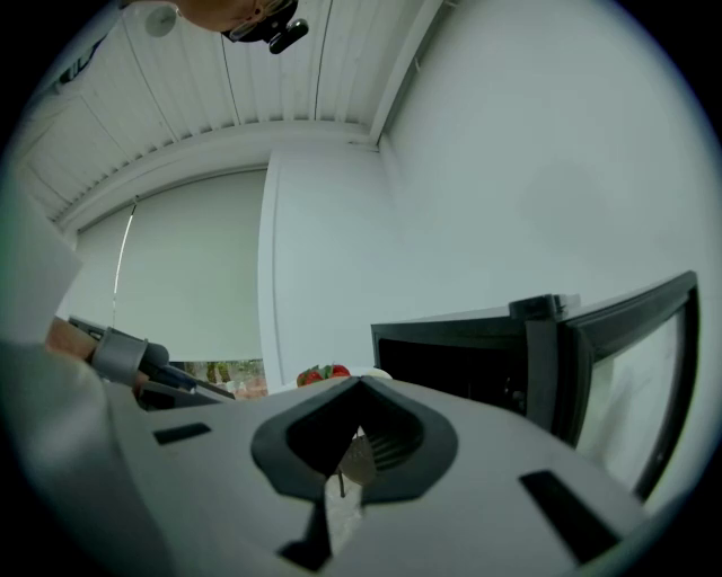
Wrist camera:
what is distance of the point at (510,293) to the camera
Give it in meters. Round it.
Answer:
Somewhere near 0.56 meters.
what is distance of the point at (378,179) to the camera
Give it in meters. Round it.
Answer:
Somewhere near 1.33 meters.
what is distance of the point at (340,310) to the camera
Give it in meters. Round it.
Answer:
Somewhere near 1.04 meters.
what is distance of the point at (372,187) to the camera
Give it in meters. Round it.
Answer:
Somewhere near 1.29 meters.
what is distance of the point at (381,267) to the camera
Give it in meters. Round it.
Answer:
Somewhere near 1.16 meters.
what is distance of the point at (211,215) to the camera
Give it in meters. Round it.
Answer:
Somewhere near 1.10 meters.
